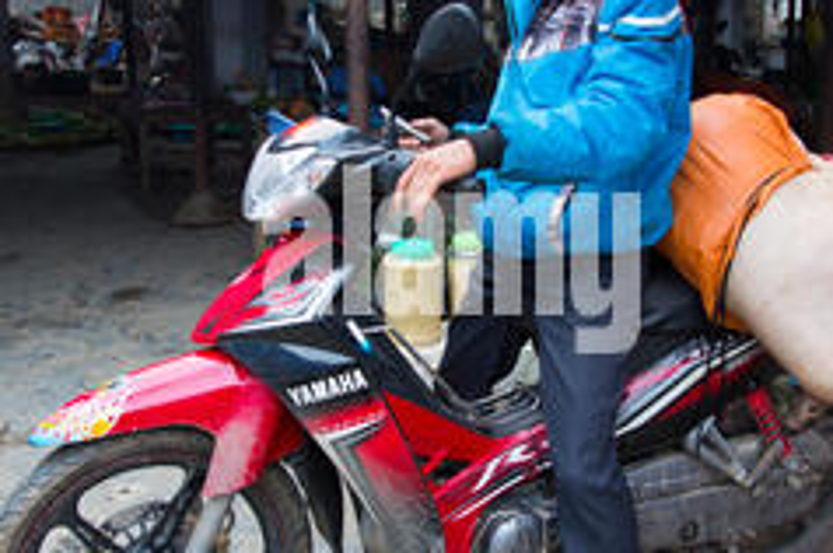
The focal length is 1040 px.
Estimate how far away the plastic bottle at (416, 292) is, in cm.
369.3
